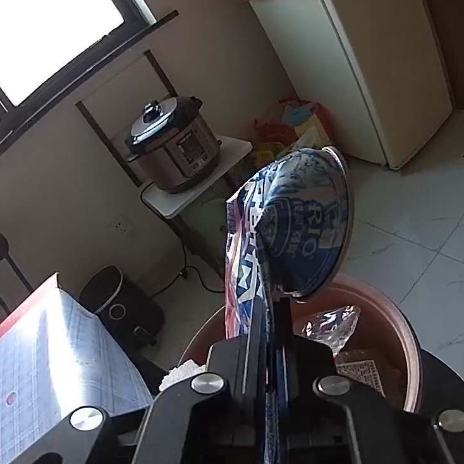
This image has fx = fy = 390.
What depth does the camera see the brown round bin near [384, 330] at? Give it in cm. approximately 36.6 cm
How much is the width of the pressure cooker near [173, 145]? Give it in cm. approximately 28.3 cm
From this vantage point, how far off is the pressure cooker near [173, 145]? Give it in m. approximately 1.196 m
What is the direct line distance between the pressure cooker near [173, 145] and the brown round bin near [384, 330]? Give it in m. approximately 0.981 m
